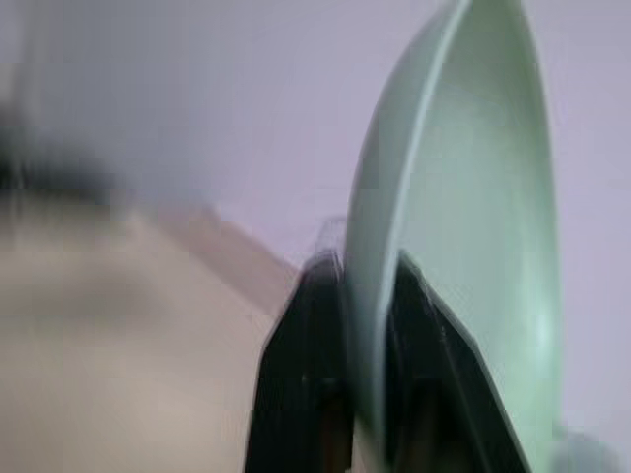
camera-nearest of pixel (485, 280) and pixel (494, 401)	pixel (494, 401)
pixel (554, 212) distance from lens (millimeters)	200
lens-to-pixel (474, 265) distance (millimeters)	164
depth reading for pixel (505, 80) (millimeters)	149
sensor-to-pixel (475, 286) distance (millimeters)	166
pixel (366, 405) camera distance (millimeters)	65
